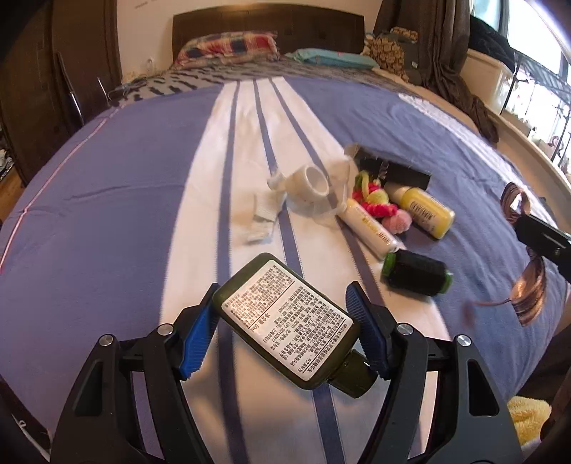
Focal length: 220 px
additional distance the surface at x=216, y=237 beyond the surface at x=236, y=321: 9 centimeters
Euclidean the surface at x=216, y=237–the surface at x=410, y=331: 16 centimeters
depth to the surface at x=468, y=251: 17 centimeters
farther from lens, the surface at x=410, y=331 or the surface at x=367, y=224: the surface at x=367, y=224
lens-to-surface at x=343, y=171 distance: 21 centimeters
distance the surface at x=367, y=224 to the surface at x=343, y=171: 7 centimeters
